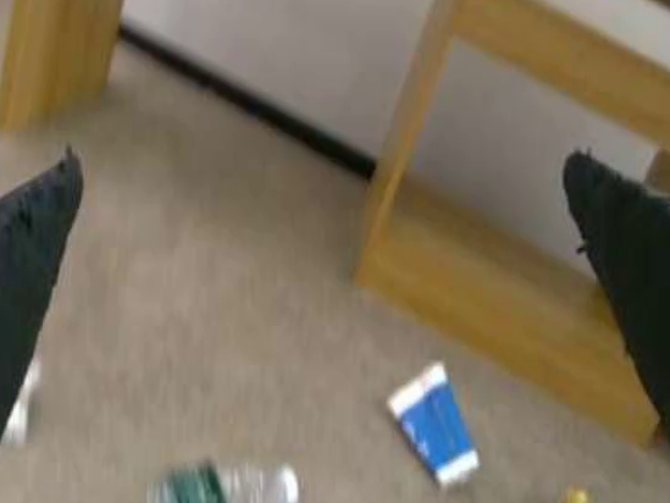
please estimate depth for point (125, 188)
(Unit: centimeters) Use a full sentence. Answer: The depth of point (125, 188) is 103.0 centimeters.
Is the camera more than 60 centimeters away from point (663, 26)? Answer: yes
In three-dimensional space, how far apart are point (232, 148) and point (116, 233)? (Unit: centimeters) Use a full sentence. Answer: The distance separating point (232, 148) and point (116, 233) is roughly 47.6 centimeters.
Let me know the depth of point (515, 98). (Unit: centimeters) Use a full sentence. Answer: The camera is separated from point (515, 98) by 150.0 centimeters.
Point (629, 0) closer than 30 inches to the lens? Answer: no
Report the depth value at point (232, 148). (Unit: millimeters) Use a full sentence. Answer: Looking through the camera, point (232, 148) is about 1360 millimeters away.
